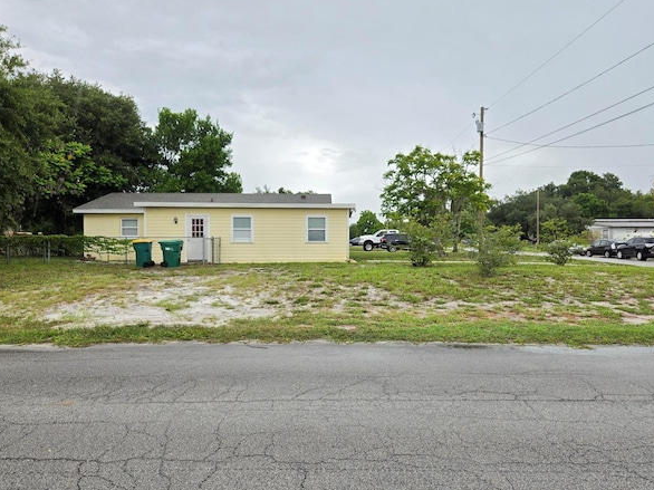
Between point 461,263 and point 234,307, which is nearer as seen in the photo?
point 234,307

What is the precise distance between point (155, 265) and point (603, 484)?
17508mm

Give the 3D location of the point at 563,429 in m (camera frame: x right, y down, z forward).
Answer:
(1.74, 1.36, 3.00)

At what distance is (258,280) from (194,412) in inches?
352

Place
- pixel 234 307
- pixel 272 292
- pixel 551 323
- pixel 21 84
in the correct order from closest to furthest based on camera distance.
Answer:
pixel 551 323, pixel 234 307, pixel 272 292, pixel 21 84

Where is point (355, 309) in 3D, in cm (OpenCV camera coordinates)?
(57, 129, 823)

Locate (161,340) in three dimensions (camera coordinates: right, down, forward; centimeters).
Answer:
(-234, 136, 588)

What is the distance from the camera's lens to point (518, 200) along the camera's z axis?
63827mm

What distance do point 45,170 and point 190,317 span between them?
16.3m

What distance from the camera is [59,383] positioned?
409 centimetres

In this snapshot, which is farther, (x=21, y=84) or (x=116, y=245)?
(x=116, y=245)

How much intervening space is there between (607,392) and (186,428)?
3699 millimetres

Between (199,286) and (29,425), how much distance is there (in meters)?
8.31

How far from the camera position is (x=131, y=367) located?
4597 millimetres

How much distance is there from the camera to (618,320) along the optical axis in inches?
286

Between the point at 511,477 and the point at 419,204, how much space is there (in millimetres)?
22373

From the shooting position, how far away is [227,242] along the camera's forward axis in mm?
19074

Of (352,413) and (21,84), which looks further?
(21,84)

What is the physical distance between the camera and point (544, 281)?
11497mm

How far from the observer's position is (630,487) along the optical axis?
2260mm

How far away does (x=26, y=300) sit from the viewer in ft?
29.7

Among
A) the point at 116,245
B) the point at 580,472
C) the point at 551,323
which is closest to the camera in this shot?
the point at 580,472

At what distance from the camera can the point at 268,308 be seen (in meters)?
8.43
